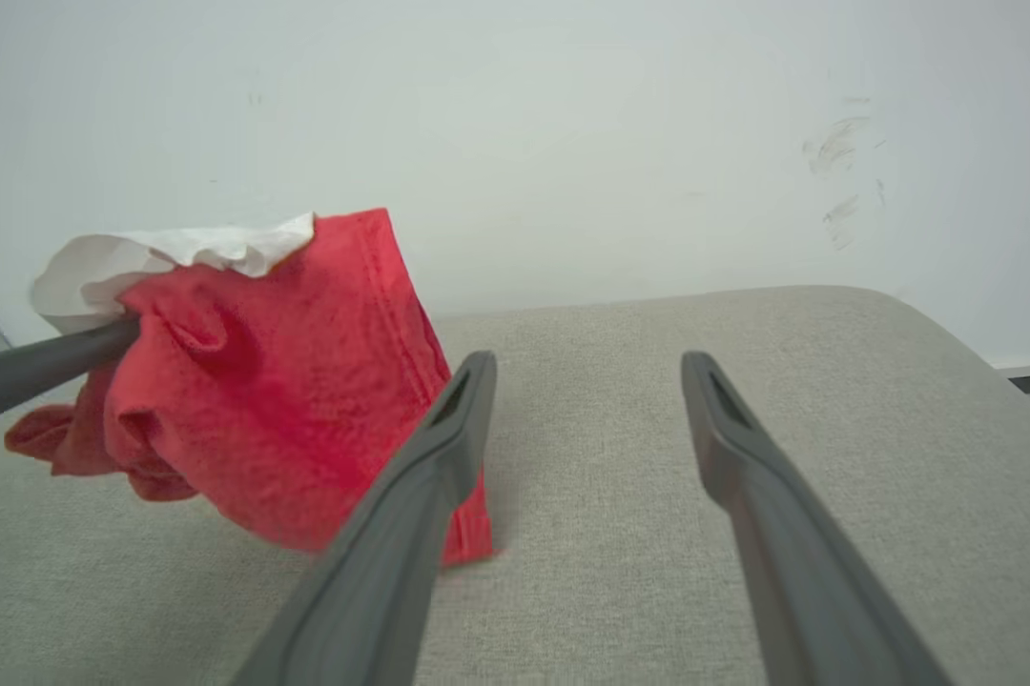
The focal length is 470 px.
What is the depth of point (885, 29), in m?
0.532
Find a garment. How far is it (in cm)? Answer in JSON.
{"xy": [278, 380], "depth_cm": 20.5}
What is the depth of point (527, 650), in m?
0.215
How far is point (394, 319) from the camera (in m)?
0.215
